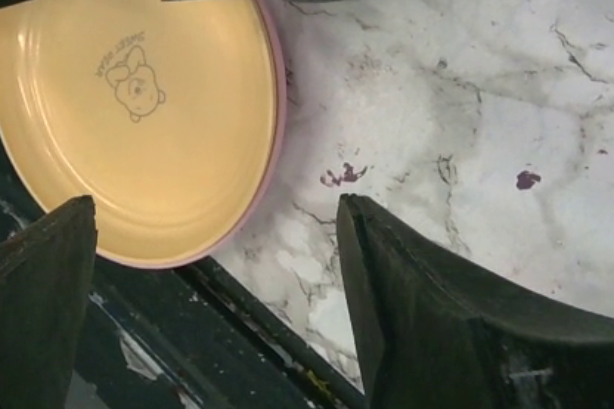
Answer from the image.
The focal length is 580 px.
What is the separation between the fingertips and the plate at x=138, y=102? Tell me briefly. -> Close to 7.6 in.
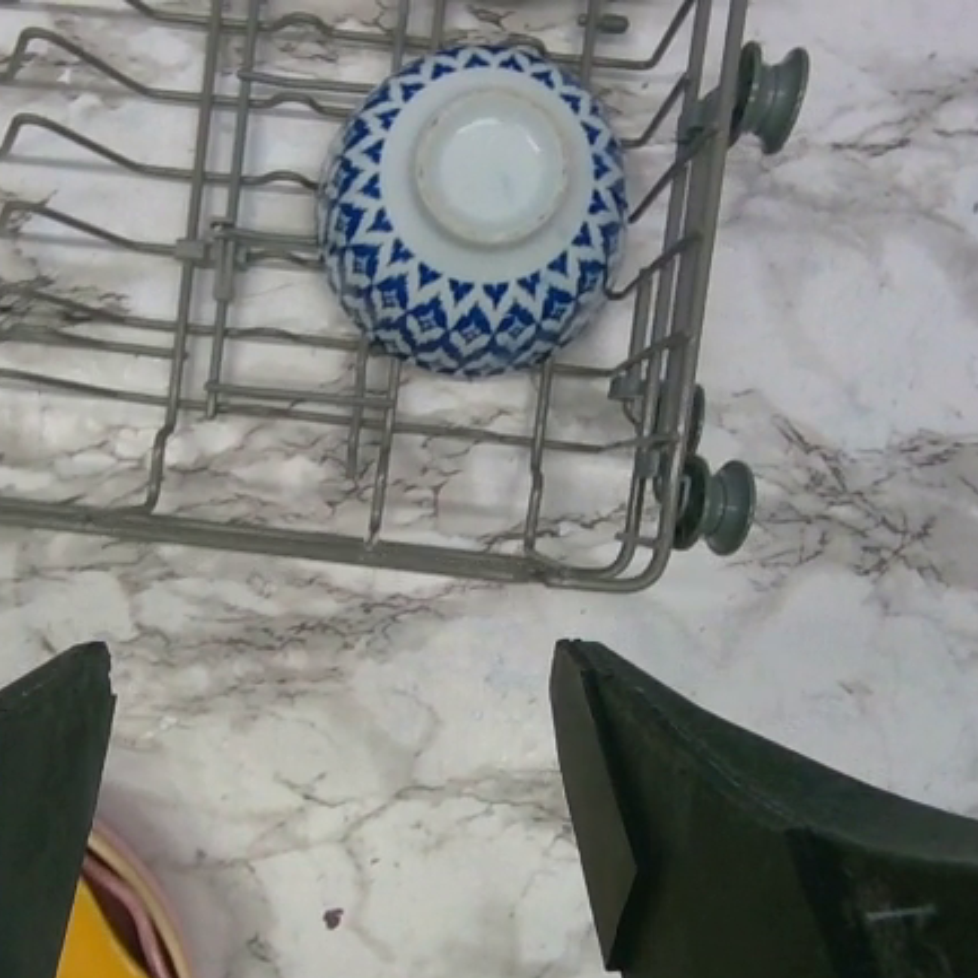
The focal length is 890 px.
What is the separation between the fingertips and the patterned bowl at x=470, y=186? Tell me briefly. -> Close to 7.4 in.
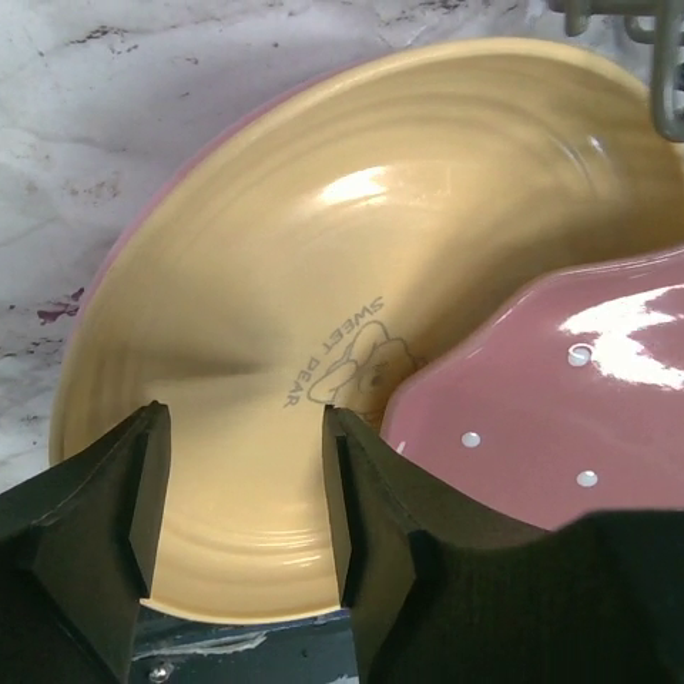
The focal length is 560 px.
What is the separation between the fingertips and the pink plate at x=577, y=406? Tell me briefly. -> Close to 3.9 in.
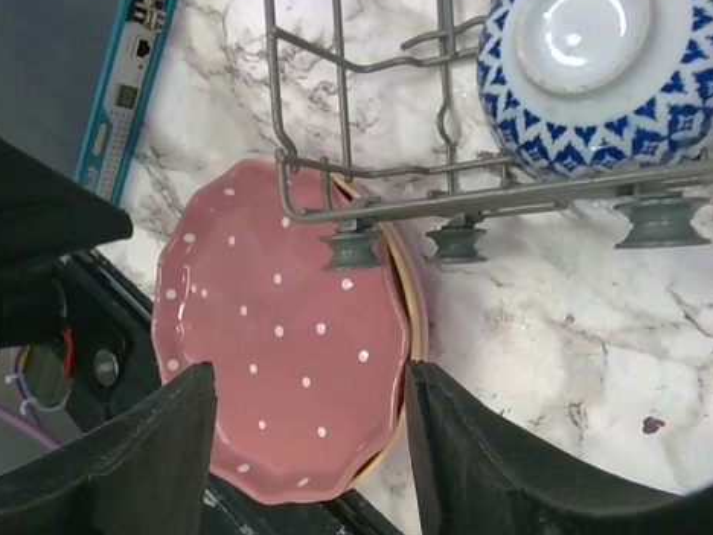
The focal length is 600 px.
What is the separation between the fingertips and the patterned bowl at x=622, y=44? Tell me briefly. -> Close to 6.7 in.
